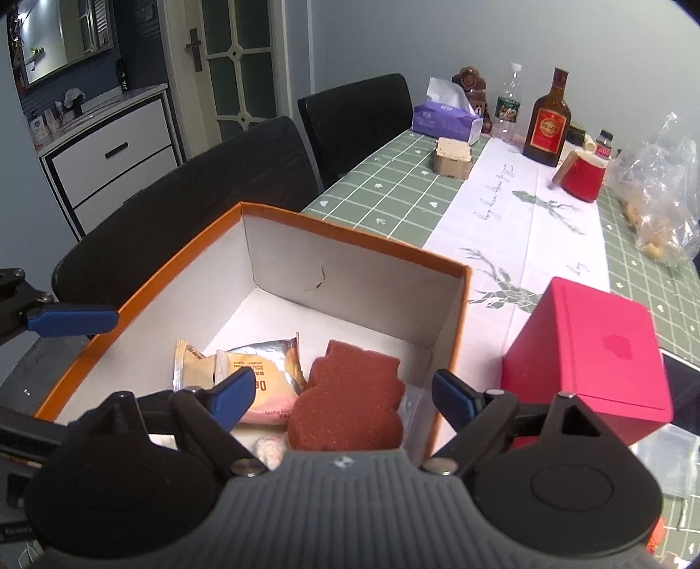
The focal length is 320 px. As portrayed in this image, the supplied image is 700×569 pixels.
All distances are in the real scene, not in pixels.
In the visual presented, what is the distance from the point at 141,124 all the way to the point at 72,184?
1.527 ft

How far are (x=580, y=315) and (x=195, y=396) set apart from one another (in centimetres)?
25.4

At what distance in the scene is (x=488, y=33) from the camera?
0.612 meters

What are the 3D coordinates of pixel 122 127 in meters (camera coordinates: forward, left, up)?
(1.181, 1.094, 0.826)

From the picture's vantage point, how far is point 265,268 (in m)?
0.337

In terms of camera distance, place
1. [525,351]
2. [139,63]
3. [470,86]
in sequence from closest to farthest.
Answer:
[525,351] < [470,86] < [139,63]

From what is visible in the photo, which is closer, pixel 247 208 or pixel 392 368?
pixel 392 368

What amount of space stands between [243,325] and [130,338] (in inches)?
5.57

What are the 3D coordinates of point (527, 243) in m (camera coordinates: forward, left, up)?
(0.445, -0.283, 0.080)

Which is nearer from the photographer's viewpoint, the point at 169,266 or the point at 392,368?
the point at 169,266

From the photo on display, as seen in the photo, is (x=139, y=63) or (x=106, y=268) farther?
(x=139, y=63)

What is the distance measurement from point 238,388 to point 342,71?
3.728 ft

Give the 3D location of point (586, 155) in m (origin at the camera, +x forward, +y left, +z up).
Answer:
(0.515, -0.521, 0.301)

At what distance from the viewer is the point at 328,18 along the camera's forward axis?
0.794 m

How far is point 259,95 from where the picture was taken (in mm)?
1265

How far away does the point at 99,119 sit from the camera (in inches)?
41.57

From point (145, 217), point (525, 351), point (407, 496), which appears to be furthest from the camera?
point (145, 217)

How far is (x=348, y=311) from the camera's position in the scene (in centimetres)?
33.2

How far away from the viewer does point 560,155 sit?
62.7cm

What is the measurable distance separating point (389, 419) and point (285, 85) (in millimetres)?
1240

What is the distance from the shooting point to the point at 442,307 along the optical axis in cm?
27.8

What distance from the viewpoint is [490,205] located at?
1.668ft

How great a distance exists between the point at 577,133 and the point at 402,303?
78.9cm
